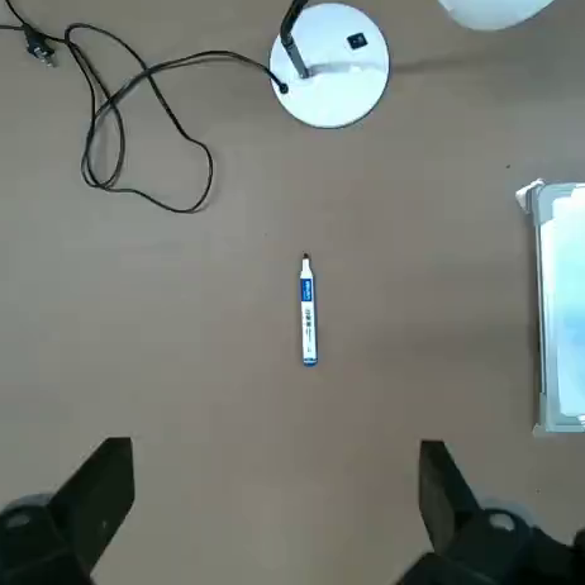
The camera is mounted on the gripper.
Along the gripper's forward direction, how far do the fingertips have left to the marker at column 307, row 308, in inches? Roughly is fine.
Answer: about 17 inches
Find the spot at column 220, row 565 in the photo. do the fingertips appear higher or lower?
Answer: higher
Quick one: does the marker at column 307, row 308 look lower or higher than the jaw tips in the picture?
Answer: higher
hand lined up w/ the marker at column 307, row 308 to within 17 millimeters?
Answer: no
